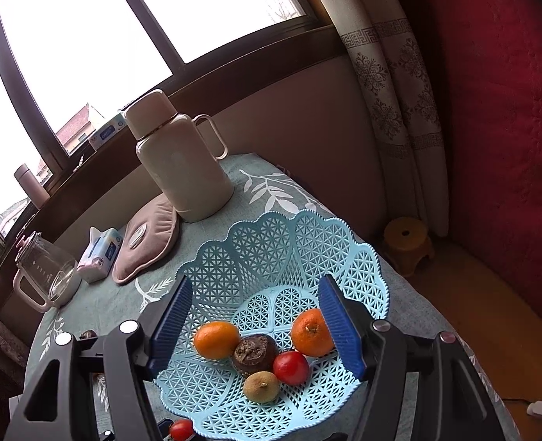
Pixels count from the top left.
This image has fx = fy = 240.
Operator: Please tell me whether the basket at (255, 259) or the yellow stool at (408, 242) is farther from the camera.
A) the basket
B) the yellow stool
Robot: B
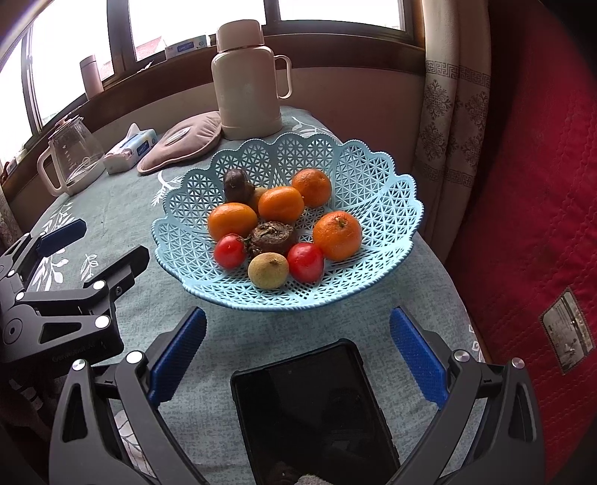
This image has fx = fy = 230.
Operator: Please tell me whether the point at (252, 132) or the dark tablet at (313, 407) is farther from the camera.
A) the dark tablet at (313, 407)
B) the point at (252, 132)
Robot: B
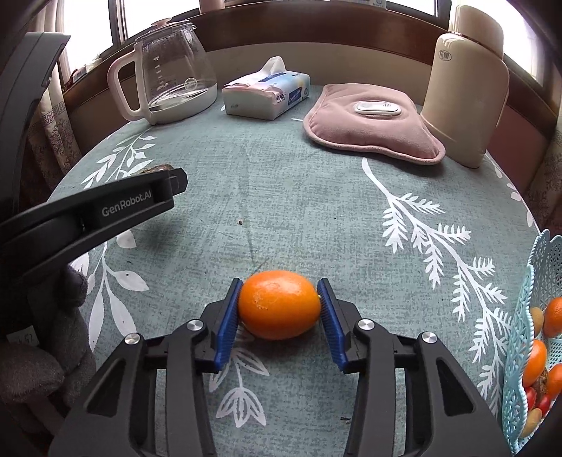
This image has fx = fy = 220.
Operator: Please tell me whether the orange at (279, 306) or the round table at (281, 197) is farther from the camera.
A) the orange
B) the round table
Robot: B
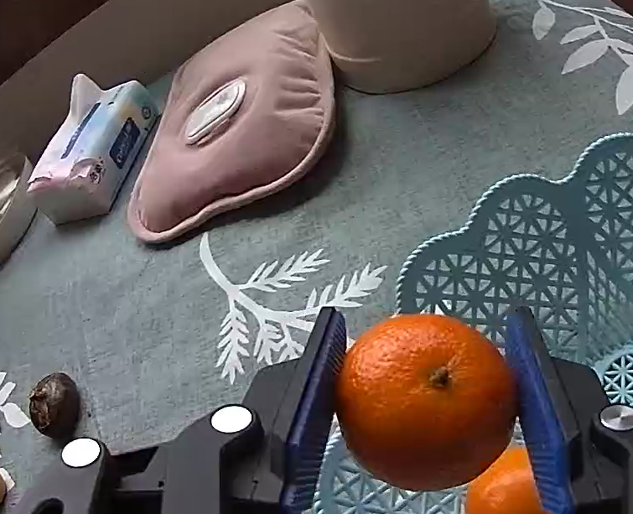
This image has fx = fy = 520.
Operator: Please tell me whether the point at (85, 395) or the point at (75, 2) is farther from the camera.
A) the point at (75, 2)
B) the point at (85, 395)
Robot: A
